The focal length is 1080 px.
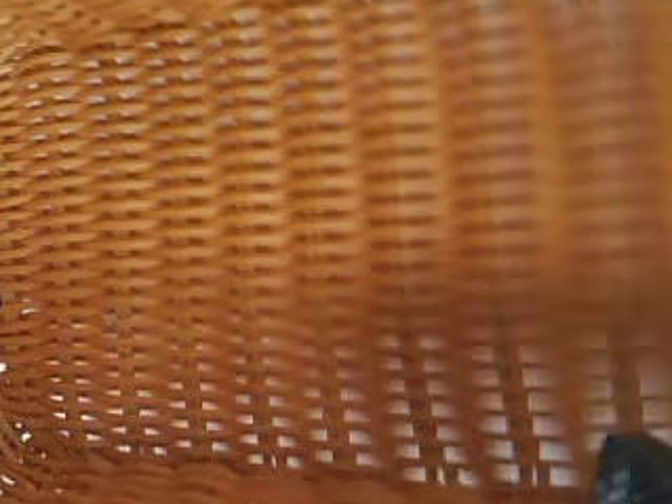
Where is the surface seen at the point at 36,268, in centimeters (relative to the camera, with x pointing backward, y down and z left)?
(-33.4, 0.6, 9.5)

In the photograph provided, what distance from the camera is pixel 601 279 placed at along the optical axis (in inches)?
10.19

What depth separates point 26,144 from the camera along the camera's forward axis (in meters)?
0.327

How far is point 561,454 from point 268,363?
0.082m

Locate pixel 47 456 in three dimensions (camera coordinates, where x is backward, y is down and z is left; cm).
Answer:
(-33.4, 6.5, 9.1)

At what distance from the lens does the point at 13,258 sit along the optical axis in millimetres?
336

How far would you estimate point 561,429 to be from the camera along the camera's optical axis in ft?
0.868

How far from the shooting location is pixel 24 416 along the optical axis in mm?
341

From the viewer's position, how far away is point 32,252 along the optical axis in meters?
0.334

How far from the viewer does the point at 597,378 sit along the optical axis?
0.260 metres

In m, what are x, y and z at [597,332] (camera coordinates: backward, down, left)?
(-0.260, 0.019, -0.060)

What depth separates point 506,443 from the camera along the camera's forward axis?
0.271 m

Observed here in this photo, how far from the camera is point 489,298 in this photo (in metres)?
0.271
